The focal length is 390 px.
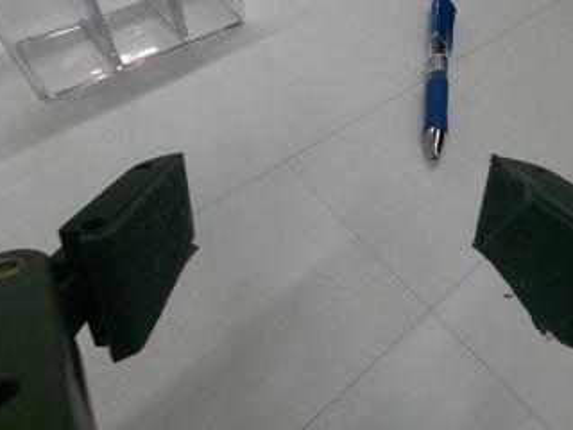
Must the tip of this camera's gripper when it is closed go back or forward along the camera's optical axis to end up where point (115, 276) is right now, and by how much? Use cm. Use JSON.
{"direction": "back", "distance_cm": 3.3}

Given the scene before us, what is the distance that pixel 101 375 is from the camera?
0.445 ft

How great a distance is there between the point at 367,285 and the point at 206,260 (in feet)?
0.214

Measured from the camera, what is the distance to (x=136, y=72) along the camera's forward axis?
0.221 meters

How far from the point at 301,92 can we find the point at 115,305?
0.166 m

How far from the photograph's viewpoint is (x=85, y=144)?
192 millimetres

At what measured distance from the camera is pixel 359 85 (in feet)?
0.708

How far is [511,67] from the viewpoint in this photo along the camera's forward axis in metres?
0.225

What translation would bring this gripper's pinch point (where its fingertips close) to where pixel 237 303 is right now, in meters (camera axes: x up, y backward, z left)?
(-0.038, -0.042, 0.030)

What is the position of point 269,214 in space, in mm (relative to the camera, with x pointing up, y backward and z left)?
(0, -170, 7)

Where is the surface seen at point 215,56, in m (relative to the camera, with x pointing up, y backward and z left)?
(0.092, -0.229, 0.041)

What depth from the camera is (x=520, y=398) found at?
0.130 metres

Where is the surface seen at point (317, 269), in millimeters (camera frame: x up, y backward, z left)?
(-22, -156, -13)

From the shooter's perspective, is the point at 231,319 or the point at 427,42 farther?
the point at 427,42

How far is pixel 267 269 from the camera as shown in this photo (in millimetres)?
156

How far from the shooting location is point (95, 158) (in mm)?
187

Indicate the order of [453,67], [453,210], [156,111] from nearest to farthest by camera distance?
[453,210] < [156,111] < [453,67]

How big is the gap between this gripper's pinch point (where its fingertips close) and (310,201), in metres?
0.067

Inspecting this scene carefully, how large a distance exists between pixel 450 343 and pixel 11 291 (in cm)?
13.4

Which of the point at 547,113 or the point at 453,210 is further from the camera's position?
the point at 547,113

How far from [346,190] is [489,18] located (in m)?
0.179

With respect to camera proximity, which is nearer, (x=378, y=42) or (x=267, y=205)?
(x=267, y=205)

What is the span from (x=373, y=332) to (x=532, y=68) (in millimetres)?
194

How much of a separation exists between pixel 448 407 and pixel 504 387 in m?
0.022

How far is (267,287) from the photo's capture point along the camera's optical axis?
152 millimetres

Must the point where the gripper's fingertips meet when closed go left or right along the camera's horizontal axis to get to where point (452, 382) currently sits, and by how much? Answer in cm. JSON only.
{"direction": "right", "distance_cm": 4.7}

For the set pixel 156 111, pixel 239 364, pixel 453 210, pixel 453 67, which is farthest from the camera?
pixel 453 67
